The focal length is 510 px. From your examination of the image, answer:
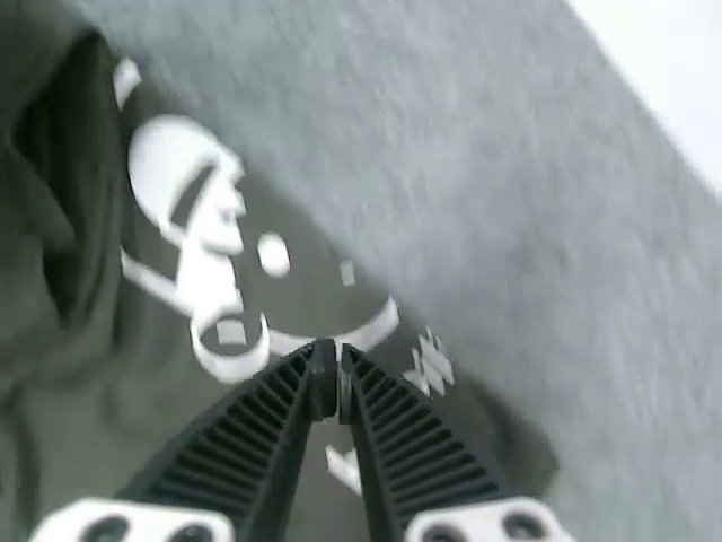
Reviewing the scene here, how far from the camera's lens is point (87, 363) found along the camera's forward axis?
0.582 ft

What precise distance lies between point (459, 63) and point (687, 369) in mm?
193

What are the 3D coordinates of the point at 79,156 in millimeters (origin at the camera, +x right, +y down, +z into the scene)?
(-102, -40, 178)

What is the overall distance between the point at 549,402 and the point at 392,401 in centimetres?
15.4

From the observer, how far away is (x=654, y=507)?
0.838ft

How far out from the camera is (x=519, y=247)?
23.5cm

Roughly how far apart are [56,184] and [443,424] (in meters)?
0.16

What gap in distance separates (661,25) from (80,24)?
0.818 ft

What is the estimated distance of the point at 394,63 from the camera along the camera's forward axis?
0.22m

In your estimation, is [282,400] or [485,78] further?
[485,78]

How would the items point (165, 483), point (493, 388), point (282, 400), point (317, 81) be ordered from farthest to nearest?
point (493, 388) → point (317, 81) → point (282, 400) → point (165, 483)

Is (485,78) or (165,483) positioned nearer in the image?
(165,483)

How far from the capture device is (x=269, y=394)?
10.7 cm

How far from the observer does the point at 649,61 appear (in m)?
0.25

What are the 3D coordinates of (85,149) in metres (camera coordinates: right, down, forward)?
(-0.100, -0.043, 0.178)

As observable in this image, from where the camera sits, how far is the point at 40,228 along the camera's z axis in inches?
6.70

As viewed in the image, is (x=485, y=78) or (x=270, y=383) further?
(x=485, y=78)

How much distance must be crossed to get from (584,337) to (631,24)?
15.2 centimetres

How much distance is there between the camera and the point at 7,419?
0.17m

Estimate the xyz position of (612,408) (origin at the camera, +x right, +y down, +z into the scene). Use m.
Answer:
(0.116, 0.066, 0.248)

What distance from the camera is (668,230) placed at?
26.4 centimetres

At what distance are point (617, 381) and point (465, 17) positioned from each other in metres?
0.19

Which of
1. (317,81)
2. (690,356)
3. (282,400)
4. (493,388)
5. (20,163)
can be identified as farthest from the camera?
(690,356)
